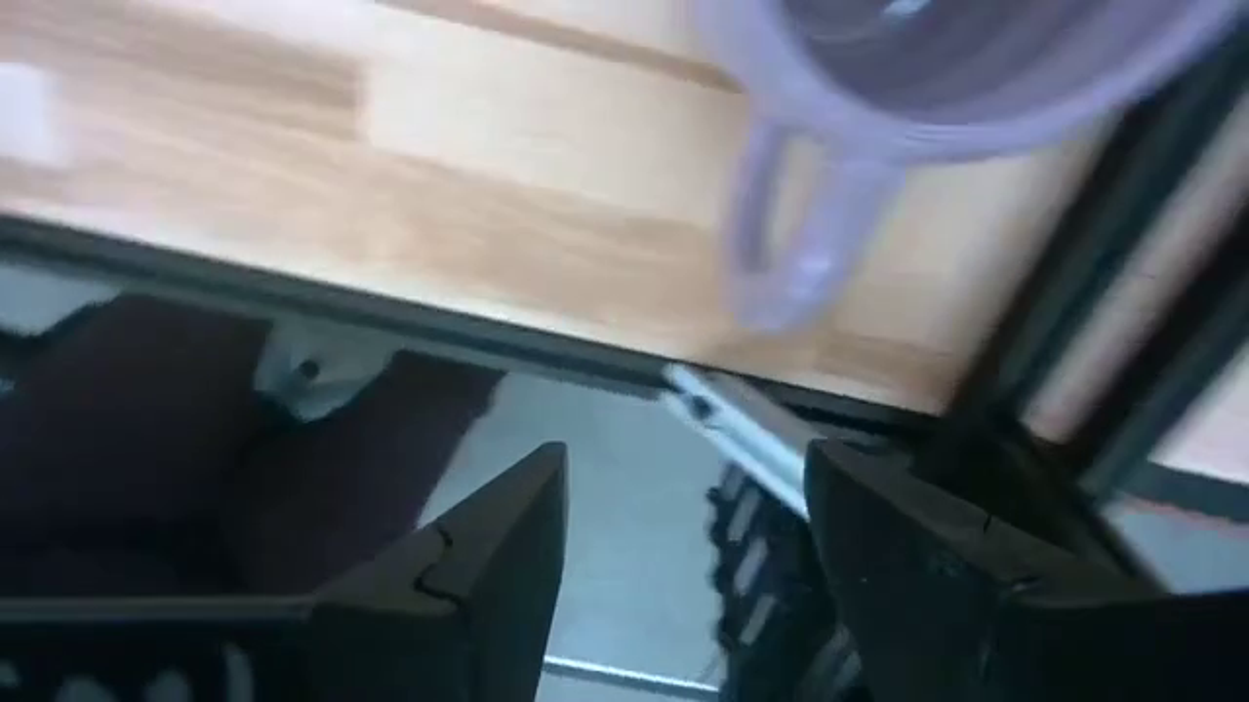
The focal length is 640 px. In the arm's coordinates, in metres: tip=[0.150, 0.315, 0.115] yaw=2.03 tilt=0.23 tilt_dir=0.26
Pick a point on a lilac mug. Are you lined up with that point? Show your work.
Lilac mug: pixel (886, 49)
Where the gripper would land: (674, 198)
Offset right in the image ≈ 0.058 m
Offset up in the image ≈ 0.049 m
Image right, in the arm's axes = (cos(yaw), sin(yaw)) = (cos(2.03), sin(2.03)) = (-0.443, 0.896)
Image up, in the arm's axes = (-sin(yaw), cos(yaw)) = (-0.896, -0.443)
Move = offset right × image right + offset up × image up = 0.058 × (-0.443, 0.896) + 0.049 × (-0.896, -0.443) = (-0.070, 0.030) m
Goal = tip + move = (0.150, 0.315) + (-0.070, 0.030) = (0.080, 0.345) m
Length of the move = √((-0.070)² + 0.030²) = 0.076 m
Lined up (within 0.02 m)? 0.076 ≥ 0.02, so no
